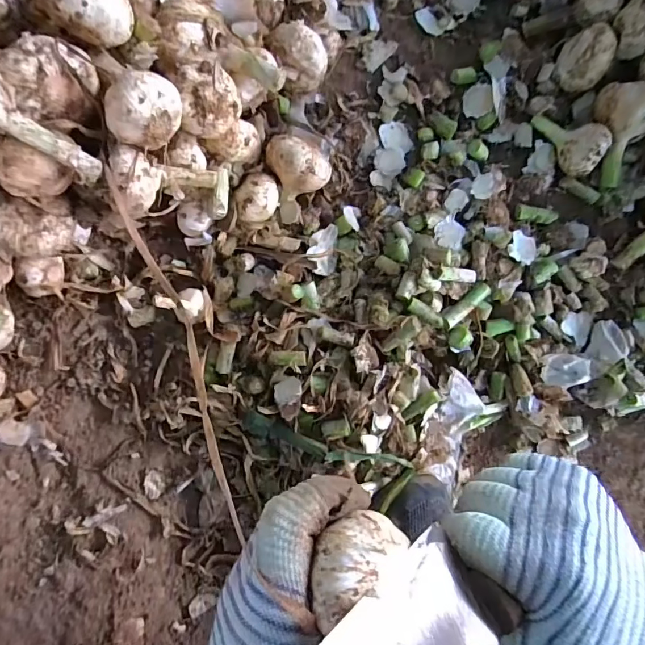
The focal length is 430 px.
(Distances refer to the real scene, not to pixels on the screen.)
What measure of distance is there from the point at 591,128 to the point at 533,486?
380 mm

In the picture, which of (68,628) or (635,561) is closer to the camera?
(635,561)

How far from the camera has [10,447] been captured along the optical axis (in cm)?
41.4

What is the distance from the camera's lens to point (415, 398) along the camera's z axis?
41.4 cm

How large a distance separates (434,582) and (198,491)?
0.299 metres

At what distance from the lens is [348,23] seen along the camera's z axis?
428 mm

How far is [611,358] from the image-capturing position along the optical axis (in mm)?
458

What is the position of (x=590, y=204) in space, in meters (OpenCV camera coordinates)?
(0.287, -0.127, 0.463)

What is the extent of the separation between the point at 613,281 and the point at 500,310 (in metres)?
0.140

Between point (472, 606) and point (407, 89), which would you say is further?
point (407, 89)

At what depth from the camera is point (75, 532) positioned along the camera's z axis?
414mm

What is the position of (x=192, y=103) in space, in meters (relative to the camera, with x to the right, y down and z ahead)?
(-0.100, -0.168, 0.331)

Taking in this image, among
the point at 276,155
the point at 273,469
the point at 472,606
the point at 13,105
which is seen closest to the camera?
the point at 472,606

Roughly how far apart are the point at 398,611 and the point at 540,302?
38.2cm

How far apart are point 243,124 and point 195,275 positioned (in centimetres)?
14.8

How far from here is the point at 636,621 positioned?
193mm

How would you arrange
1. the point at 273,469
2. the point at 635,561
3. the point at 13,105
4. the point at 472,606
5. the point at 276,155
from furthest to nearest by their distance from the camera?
the point at 273,469 > the point at 276,155 > the point at 13,105 > the point at 635,561 > the point at 472,606

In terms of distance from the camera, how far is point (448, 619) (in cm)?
17.9

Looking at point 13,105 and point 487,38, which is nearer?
point 13,105

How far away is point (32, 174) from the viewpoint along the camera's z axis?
290mm

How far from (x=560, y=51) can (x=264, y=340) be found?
0.422 meters

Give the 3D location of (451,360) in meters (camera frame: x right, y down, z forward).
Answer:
(0.140, 0.041, 0.468)

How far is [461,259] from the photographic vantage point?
44.6cm
